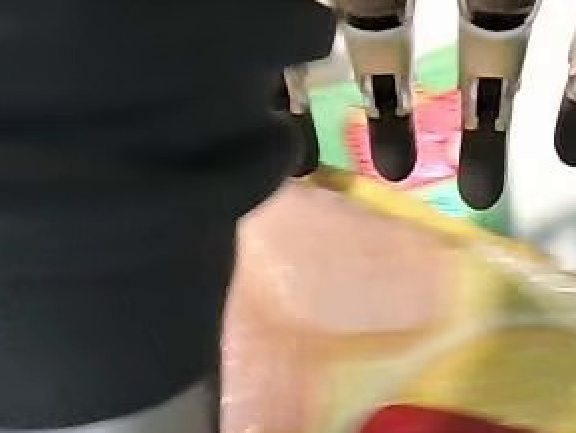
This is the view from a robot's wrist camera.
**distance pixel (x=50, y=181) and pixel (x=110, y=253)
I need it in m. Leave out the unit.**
0.007

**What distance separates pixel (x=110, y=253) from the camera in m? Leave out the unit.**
0.057

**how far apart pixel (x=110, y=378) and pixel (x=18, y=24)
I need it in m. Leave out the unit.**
0.031

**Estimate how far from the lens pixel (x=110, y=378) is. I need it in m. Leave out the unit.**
0.062

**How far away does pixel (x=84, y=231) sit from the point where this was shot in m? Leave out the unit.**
0.055

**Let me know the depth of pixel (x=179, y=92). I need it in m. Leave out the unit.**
0.055

